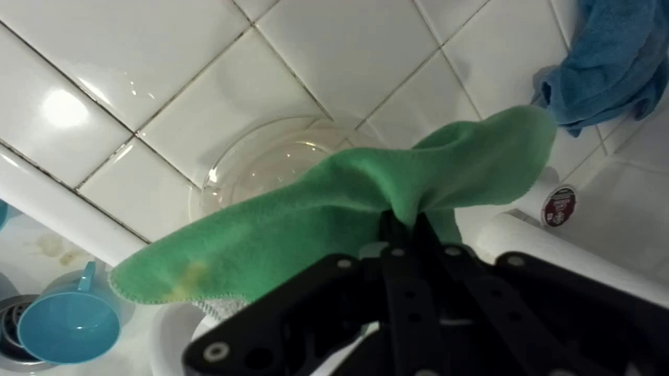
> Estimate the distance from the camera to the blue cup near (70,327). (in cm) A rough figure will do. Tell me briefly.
It's 46 centimetres away.
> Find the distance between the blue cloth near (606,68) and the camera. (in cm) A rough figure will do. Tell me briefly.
It's 36 centimetres away.
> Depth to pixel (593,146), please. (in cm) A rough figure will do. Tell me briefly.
It's about 43 centimetres away.
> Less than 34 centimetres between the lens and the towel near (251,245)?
yep
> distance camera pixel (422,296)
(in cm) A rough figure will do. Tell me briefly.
Looks like 10 centimetres.
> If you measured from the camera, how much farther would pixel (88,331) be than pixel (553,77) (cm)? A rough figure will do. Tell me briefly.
by 11 centimetres
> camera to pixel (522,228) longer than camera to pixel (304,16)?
yep
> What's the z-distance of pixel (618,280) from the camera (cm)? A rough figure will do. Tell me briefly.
About 30 centimetres.
